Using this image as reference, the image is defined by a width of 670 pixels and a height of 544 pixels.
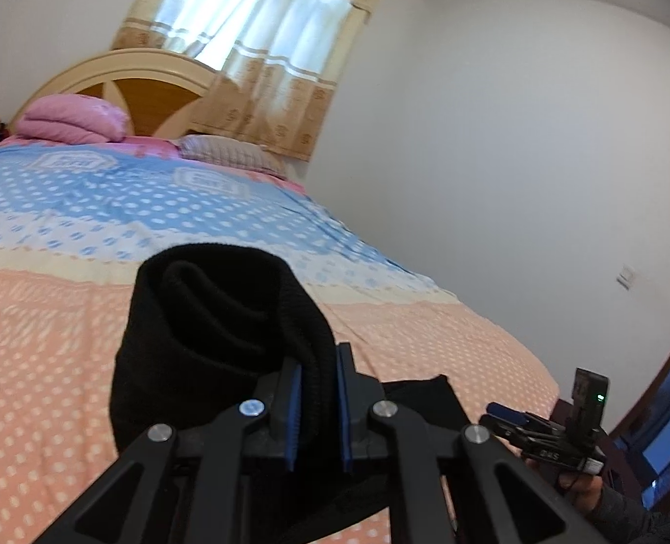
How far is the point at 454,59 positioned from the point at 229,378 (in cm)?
210.2

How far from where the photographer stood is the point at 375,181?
6.566ft

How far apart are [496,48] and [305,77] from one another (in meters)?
1.247

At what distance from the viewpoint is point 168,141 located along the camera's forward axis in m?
1.400

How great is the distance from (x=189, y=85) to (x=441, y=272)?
1807 mm

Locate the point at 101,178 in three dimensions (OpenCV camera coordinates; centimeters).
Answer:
(-68.2, -27.9, 65.3)

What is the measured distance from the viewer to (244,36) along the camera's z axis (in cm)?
130.8

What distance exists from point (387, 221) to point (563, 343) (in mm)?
1293

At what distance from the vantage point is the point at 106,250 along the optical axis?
40.9cm

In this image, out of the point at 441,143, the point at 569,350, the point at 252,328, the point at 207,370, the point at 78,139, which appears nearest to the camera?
the point at 207,370

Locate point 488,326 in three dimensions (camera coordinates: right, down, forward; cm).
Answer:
(40.0, 14.0, 70.0)

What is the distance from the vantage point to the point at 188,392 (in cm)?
9.5

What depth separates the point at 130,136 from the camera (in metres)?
1.296

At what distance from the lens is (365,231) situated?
6.782 ft

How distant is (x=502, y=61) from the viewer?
1206mm

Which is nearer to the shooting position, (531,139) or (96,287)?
(96,287)

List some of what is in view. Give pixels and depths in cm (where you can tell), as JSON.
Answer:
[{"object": "headboard", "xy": [132, 87], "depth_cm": 115.9}, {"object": "folded pink quilt", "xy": [75, 120]}, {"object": "pillow", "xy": [225, 151], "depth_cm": 143.3}]

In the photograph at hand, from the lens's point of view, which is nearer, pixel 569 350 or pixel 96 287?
pixel 96 287
